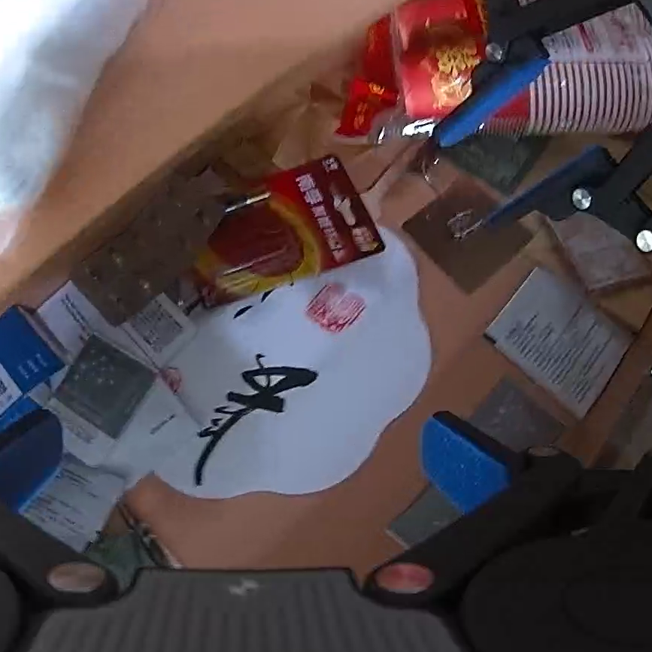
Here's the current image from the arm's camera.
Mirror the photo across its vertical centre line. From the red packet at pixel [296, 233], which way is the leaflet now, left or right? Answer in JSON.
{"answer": "left"}
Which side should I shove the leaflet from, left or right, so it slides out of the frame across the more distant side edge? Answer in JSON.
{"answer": "right"}
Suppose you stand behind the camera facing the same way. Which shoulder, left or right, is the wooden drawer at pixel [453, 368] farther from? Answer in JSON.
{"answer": "left"}
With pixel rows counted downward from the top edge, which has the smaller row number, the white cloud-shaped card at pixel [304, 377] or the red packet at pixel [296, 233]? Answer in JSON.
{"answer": "the red packet"}
